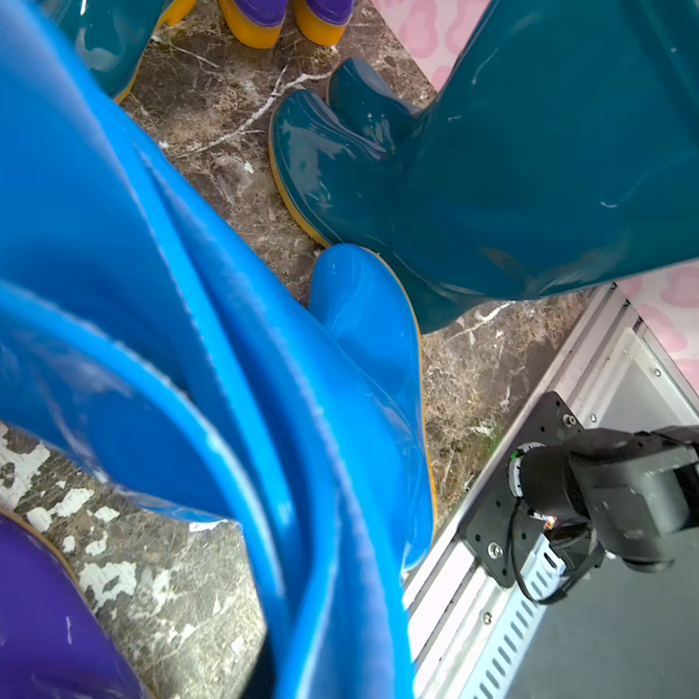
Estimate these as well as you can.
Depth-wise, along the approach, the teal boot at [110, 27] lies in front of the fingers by 314 millimetres.
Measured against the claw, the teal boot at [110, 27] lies left.
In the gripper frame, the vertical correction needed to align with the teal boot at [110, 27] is 160 millimetres up.
